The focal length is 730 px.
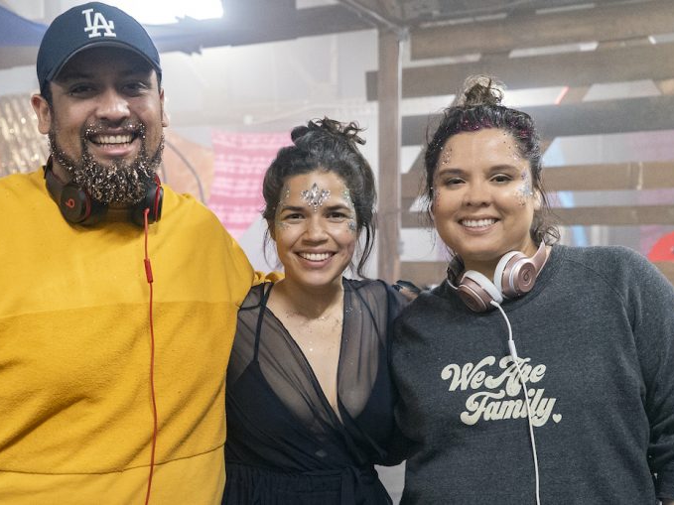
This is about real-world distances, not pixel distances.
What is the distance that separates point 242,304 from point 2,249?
0.64 metres

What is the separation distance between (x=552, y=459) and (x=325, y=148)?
0.99m

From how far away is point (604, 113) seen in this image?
5.39 m

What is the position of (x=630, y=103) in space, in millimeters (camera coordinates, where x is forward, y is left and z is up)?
(5296, -2076, 1056)

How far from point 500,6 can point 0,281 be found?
460 cm

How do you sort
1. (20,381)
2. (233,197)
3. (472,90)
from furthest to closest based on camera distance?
(233,197) → (472,90) → (20,381)

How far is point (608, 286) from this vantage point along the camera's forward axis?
4.84ft

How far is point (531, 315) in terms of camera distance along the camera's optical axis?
4.92ft

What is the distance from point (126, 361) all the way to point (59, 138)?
0.50 metres

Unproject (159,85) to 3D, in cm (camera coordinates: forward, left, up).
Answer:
(163, 40, 38)

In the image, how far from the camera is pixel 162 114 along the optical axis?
5.31 ft

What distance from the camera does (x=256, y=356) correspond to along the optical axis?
71.7 inches

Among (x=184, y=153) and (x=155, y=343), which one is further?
(x=184, y=153)

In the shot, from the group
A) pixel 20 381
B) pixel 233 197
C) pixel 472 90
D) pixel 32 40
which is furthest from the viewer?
pixel 233 197

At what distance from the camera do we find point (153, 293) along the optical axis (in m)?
1.50

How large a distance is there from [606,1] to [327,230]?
13.5 feet

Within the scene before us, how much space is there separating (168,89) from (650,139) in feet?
20.9

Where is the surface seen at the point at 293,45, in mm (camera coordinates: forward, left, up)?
(10504, 637, 3004)

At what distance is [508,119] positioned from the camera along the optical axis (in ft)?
5.18

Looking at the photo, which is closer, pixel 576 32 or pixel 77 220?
pixel 77 220

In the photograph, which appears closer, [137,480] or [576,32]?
[137,480]

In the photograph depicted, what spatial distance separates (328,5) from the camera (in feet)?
17.3

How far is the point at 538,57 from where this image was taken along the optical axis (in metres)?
5.43
